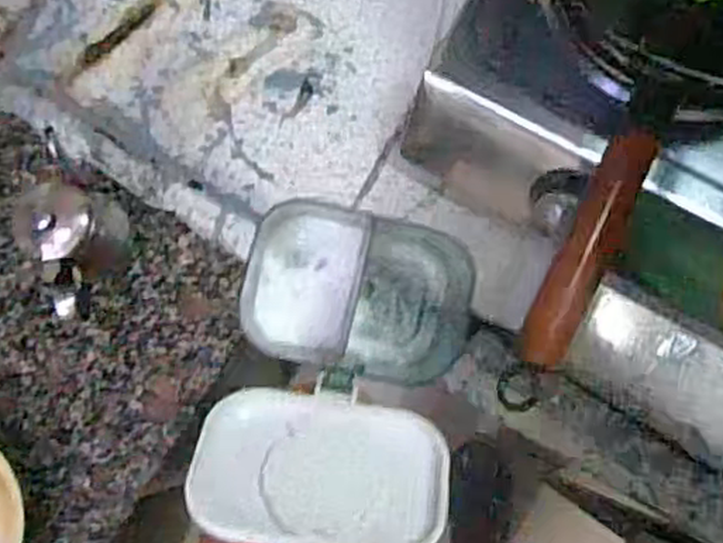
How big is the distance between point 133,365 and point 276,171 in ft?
0.706

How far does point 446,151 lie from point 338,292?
0.239 m

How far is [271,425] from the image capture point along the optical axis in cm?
39.8

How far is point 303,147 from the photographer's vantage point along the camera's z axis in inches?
30.08

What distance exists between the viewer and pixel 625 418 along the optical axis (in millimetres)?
694

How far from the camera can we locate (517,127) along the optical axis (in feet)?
2.120

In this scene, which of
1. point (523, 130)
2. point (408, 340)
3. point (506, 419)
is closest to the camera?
point (408, 340)

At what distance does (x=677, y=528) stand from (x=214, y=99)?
558 mm

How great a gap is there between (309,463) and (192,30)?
1.721 ft

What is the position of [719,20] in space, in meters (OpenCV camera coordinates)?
(0.264, -0.184, 0.593)

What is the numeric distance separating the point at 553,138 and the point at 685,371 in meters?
0.232

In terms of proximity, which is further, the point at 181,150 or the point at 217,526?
the point at 181,150

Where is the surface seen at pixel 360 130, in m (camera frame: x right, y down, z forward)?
(0.001, -0.131, 0.765)

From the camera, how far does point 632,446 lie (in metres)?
0.693

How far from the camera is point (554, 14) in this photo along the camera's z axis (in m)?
0.618

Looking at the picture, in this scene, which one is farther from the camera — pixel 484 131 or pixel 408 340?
pixel 484 131

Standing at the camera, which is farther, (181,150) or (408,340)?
(181,150)

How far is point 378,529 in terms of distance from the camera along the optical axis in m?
0.370

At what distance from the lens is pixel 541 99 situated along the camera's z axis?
0.640 metres

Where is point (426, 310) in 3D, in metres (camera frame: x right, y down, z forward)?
(0.040, 0.024, 0.491)

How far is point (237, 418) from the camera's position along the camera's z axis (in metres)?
0.397

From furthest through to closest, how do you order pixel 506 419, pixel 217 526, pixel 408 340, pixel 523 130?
1. pixel 506 419
2. pixel 523 130
3. pixel 408 340
4. pixel 217 526

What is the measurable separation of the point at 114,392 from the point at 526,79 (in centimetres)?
43.5
